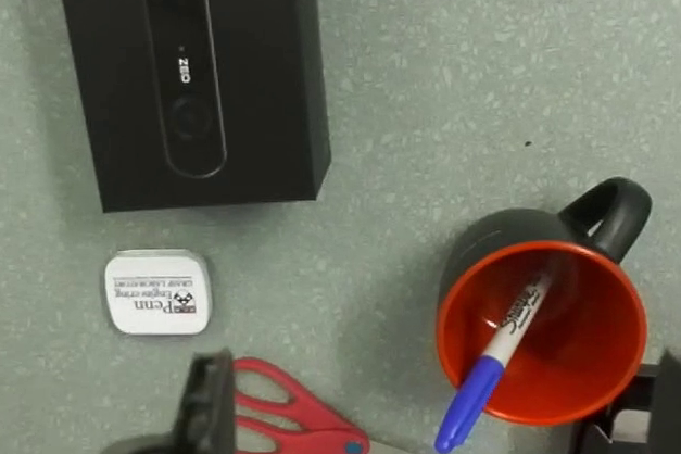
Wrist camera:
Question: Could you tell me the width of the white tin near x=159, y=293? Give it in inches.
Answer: Around 2.5 inches

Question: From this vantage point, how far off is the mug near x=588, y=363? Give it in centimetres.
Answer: Around 38.3 centimetres

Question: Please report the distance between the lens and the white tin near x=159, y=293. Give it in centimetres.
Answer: Around 45.8 centimetres

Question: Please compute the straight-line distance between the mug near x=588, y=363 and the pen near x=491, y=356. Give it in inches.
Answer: Around 2.1 inches

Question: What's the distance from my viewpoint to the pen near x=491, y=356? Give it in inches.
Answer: Around 14.4 inches

